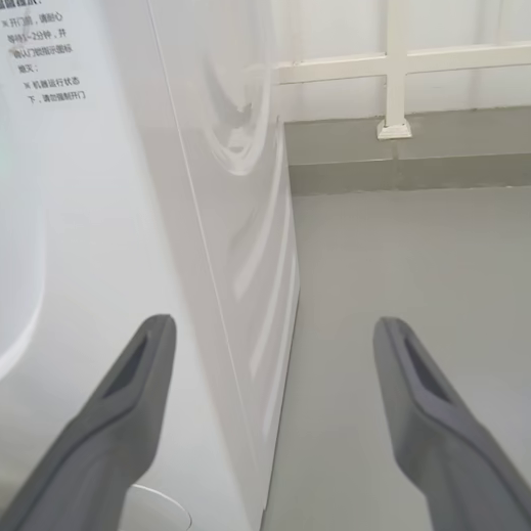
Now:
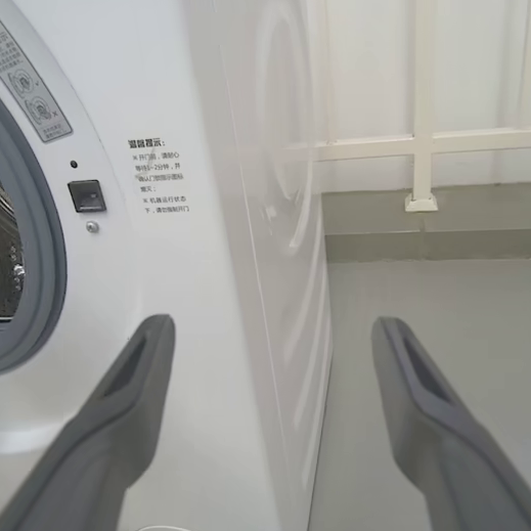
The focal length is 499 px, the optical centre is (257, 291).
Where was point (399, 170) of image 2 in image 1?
[371, 95]
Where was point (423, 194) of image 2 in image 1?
[396, 120]
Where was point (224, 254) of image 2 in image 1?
[138, 157]
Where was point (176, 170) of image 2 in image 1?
[61, 39]
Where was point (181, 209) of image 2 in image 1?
[75, 95]
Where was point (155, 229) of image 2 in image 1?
[45, 126]
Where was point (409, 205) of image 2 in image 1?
[382, 132]
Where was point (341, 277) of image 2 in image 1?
[308, 211]
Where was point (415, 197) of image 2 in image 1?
[388, 124]
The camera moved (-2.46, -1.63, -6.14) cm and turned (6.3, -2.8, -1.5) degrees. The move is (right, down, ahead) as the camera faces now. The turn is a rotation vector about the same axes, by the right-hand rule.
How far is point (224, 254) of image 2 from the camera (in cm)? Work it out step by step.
Match in image 1: (138, 157)
Lens distortion: small
Corrected for the turn = (138, 157) rotated by (-6.3, 2.8, 1.5) degrees = (169, 213)
Disparity in x = 169 − 224 = -55 px
Pixels from centre = 169 − 257 = -88 px
Depth = (focal length × move right − pixels from centre × move ahead) ÷ disparity = (499 × (-2.46) − (-88) × (-6.14)) ÷ (-55) = (-1227.54 − 540.32) ÷ (-55) = -1767.86 ÷ (-55) = 32.1 cm
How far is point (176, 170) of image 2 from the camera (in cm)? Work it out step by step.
Match in image 1: (61, 39)
Lens distortion: small
Corrected for the turn = (61, 39) rotated by (-6.3, 2.8, 1.5) degrees = (103, 104)
Disparity in x = 103 − 176 = -73 px
Pixels from centre = 103 − 257 = -154 px
Depth = (focal length × move right − pixels from centre × move ahead) ÷ disparity = (499 × (-2.46) − (-154) × (-6.14)) ÷ (-73) = (-1227.54 − 945.56) ÷ (-73) = -2173.1 ÷ (-73) = 29.8 cm
